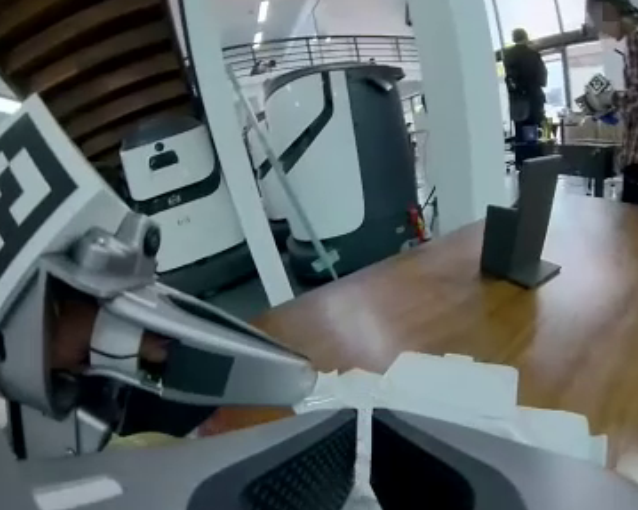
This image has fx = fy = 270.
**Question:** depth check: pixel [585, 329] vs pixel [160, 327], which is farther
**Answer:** pixel [585, 329]

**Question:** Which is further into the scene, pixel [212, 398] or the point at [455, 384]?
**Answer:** the point at [455, 384]

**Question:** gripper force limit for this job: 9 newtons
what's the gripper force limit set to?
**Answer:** 9 newtons

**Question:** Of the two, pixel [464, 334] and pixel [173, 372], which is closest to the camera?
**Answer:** pixel [173, 372]

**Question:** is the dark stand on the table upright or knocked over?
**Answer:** it's standing upright.

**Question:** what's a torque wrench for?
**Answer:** it tightens bolts or nuts to a specific torque.

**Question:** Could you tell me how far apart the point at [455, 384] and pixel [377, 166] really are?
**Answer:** around 1221 mm

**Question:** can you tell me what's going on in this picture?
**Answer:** a gripper is holding some thin white material over a wooden table, with another gripper-like device on the left, big white and dark machines behind, and a couple of people in the background.

